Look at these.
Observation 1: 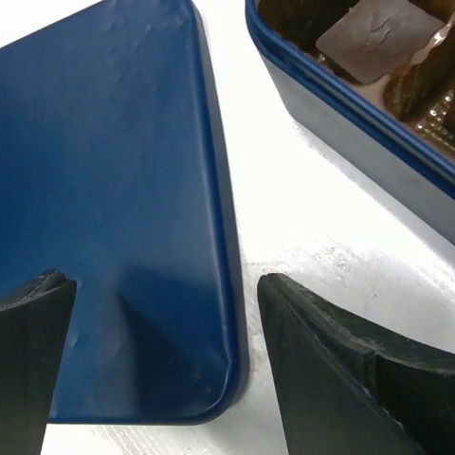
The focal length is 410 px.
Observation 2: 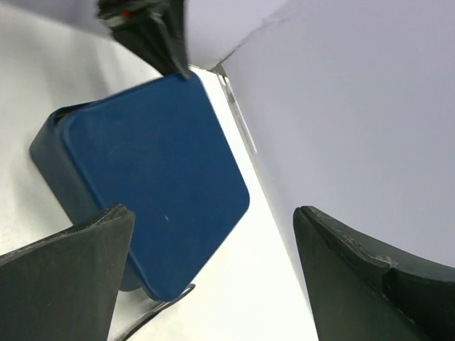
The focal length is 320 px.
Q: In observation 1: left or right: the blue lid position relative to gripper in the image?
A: Left.
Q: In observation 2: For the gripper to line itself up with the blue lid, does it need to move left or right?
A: Left.
